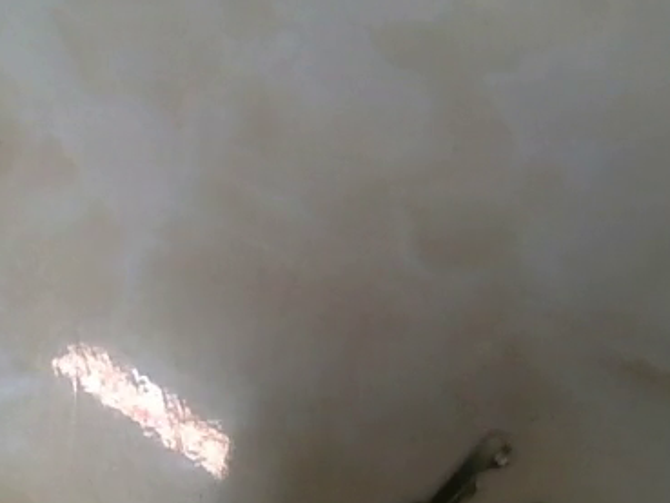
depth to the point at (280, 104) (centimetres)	9.7
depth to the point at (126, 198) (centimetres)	10.4
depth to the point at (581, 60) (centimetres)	8.8
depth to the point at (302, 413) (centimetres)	9.8
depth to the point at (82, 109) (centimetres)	10.5
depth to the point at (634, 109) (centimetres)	8.6
